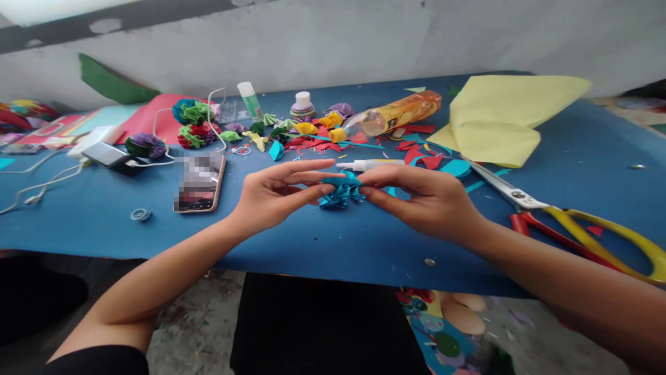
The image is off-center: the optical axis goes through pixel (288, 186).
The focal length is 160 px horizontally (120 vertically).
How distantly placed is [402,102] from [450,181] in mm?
261

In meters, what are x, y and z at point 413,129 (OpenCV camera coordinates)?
(0.245, -0.147, 0.322)

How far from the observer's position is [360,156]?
305 millimetres

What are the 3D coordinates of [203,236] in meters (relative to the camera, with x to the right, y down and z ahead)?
(-0.088, 0.068, 0.171)

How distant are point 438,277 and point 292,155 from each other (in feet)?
1.008

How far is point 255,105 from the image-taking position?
1.173ft

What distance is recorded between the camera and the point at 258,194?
15.2cm

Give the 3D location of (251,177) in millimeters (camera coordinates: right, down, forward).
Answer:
(-34, -12, 154)

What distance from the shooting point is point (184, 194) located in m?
0.288

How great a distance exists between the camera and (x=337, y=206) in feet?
0.812

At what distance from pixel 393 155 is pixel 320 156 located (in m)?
0.129

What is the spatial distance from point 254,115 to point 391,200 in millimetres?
375

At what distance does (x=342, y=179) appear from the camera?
0.152 meters

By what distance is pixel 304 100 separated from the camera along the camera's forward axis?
14.18 inches

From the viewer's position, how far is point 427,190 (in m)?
0.131

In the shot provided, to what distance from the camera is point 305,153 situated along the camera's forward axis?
328mm

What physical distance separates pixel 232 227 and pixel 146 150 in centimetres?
35.1

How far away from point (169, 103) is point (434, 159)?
0.688 meters
